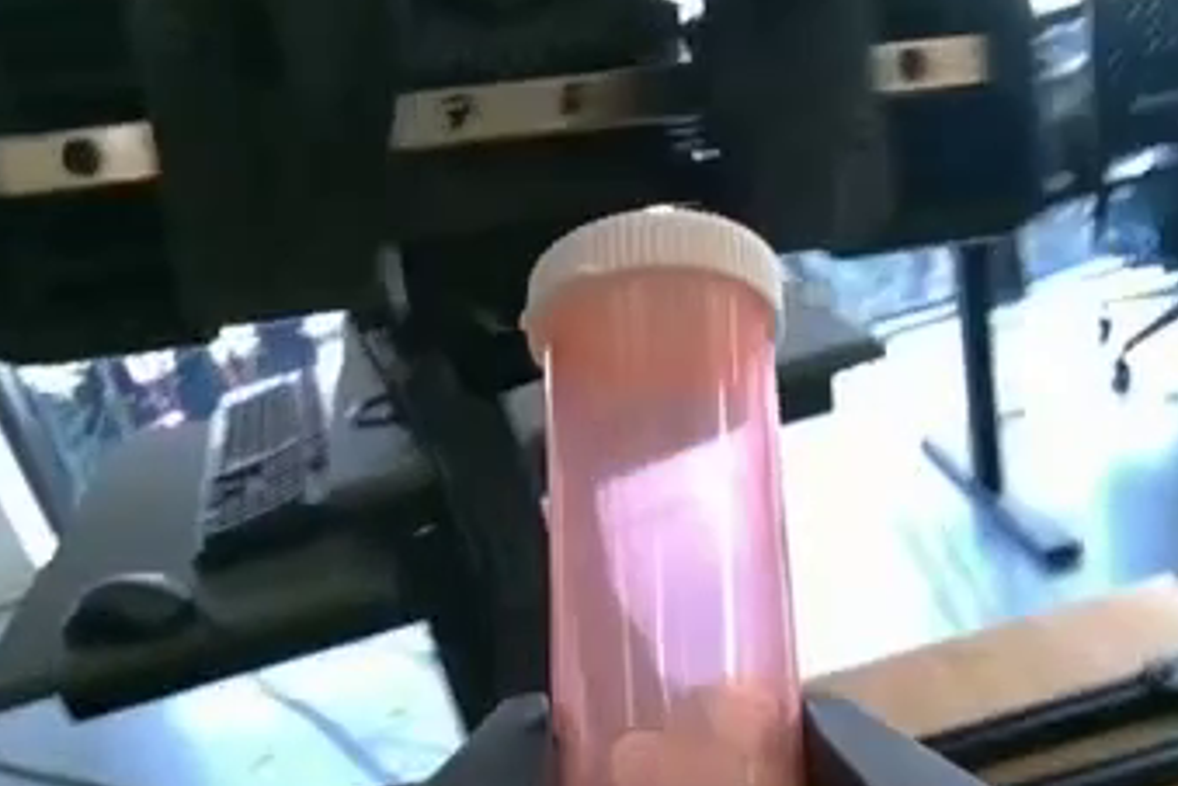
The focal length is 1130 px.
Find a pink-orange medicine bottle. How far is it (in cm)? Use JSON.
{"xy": [665, 582], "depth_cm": 9.9}
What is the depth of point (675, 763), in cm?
9.5
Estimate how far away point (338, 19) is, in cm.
16.2
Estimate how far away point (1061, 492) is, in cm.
259.5
